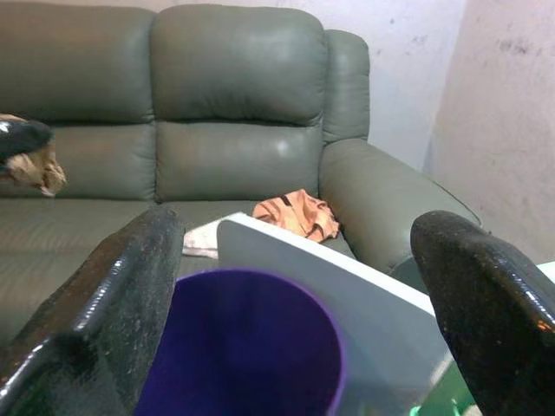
Query: I need to know which is nearer the camera, the surface at (515, 220) or the surface at (356, 245).
Result: Weighing the surface at (515, 220) against the surface at (356, 245) for camera distance, the nearer is the surface at (356, 245).
Query: From the camera, how far is the surface at (537, 137)?
Result: The z-distance from the camera to the surface at (537, 137) is 94.2 centimetres.
Query: Tell me how far into the scene the surface at (359, 130) sits, measured from the camera.
Result: The surface at (359, 130) lies at roughly 116.8 centimetres from the camera.
Query: Camera-to-surface at (75, 240) range?
Result: From where the picture was taken, the surface at (75, 240) is about 87.3 centimetres away.
Query: Depth reading at the surface at (490, 357)?
Result: The camera depth at the surface at (490, 357) is 6.8 centimetres.
Query: Along the viewing direction, how far away is the surface at (343, 79)?
Result: In this image, the depth of the surface at (343, 79) is roughly 114.6 centimetres.
Query: So how far is the surface at (537, 137) from the surface at (515, 220)?
Result: The segment joining the surface at (537, 137) and the surface at (515, 220) has a length of 23.7 centimetres.
